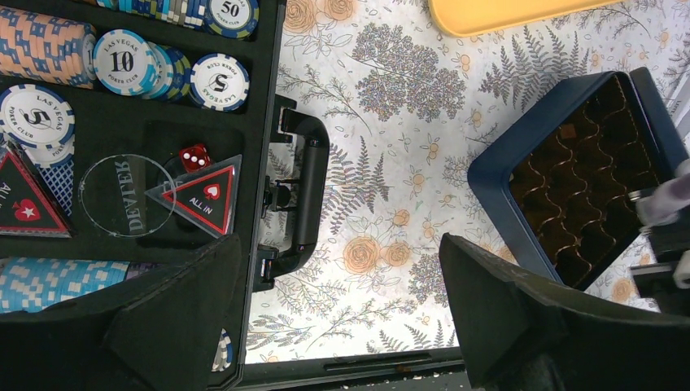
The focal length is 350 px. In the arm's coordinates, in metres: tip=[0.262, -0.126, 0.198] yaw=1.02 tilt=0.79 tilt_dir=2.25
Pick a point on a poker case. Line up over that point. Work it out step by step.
Poker case: pixel (122, 130)
Where the gripper would land: (287, 198)
Offset right in the image ~ -0.112 m
Offset up in the image ~ 0.052 m
Image right, in the arm's axes = (cos(yaw), sin(yaw)) = (cos(1.02), sin(1.02)) = (0.523, 0.852)
Image up, in the arm's axes = (-sin(yaw), cos(yaw)) = (-0.852, 0.523)
Move = offset right * image right + offset up * image up = -0.112 * (0.523, 0.852) + 0.052 * (-0.852, 0.523) = (-0.103, -0.068) m
New position = tip + move = (0.262, -0.126) + (-0.103, -0.068) = (0.159, -0.194) m
Distance to move = sqrt((-0.103)**2 + (-0.068)**2) = 0.123 m
Lined up already (within 0.02 m)? 0.123 >= 0.02, so no
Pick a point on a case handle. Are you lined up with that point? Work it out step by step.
Case handle: pixel (304, 195)
Where the gripper would land: (287, 198)
Offset right in the image ~ 0.019 m
Offset up in the image ~ -0.002 m
Image right, in the arm's axes = (cos(yaw), sin(yaw)) = (cos(1.02), sin(1.02)) = (0.523, 0.852)
Image up, in the arm's axes = (-sin(yaw), cos(yaw)) = (-0.852, 0.523)
Move = offset right * image right + offset up * image up = 0.019 * (0.523, 0.852) + (-0.002) * (-0.852, 0.523) = (0.012, 0.015) m
New position = tip + move = (0.262, -0.126) + (0.012, 0.015) = (0.274, -0.111) m
Distance to move = sqrt(0.012**2 + 0.015**2) = 0.019 m
Lined up (within 0.02 m)? 0.019 < 0.02, so yes
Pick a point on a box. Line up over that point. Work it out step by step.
Box: pixel (493, 175)
Where the gripper would land: (287, 198)
Offset right in the image ~ 0.200 m
Offset up in the image ~ 0.015 m
Image right, in the arm's axes = (cos(yaw), sin(yaw)) = (cos(1.02), sin(1.02)) = (0.523, 0.852)
Image up, in the arm's axes = (-sin(yaw), cos(yaw)) = (-0.852, 0.523)
Move = offset right * image right + offset up * image up = 0.200 * (0.523, 0.852) + 0.015 * (-0.852, 0.523) = (0.092, 0.178) m
New position = tip + move = (0.262, -0.126) + (0.092, 0.178) = (0.354, 0.052) m
Distance to move = sqrt(0.092**2 + 0.178**2) = 0.200 m
Lined up already (within 0.02 m)? 0.200 >= 0.02, so no
